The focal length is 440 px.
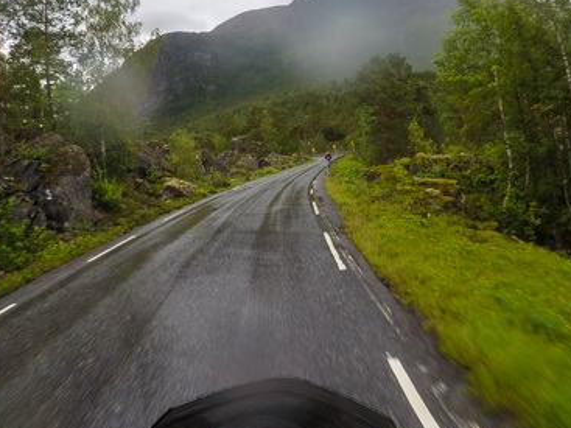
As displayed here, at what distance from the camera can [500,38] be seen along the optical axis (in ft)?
63.3

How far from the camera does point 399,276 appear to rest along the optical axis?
816 centimetres

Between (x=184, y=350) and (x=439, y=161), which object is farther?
(x=439, y=161)

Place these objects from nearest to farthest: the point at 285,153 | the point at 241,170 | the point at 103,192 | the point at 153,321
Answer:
1. the point at 153,321
2. the point at 103,192
3. the point at 241,170
4. the point at 285,153

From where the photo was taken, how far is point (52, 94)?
2188cm

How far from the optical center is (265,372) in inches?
186

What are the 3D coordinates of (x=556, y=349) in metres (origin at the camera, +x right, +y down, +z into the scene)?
(3.12, 1.56, 5.04)

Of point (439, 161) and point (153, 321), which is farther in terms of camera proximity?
point (439, 161)

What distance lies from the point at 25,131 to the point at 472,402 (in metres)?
25.4

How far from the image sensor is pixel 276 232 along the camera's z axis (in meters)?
13.6

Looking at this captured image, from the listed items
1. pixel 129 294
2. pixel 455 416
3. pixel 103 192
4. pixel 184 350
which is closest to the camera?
pixel 455 416

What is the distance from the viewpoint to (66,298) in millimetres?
8015

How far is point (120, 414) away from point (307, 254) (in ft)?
22.8

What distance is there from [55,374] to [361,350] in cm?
347

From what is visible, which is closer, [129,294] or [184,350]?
[184,350]

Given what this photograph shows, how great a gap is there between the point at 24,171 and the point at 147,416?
14.9 metres

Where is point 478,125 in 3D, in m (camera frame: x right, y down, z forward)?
(9.97, -4.57, 22.65)

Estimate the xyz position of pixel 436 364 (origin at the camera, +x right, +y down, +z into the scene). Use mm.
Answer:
(1701, 1699, 4937)

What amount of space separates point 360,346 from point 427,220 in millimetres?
10078

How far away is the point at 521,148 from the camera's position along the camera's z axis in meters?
19.8

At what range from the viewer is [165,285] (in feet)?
27.4

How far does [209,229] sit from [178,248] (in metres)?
2.73

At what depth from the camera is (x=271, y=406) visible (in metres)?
1.87
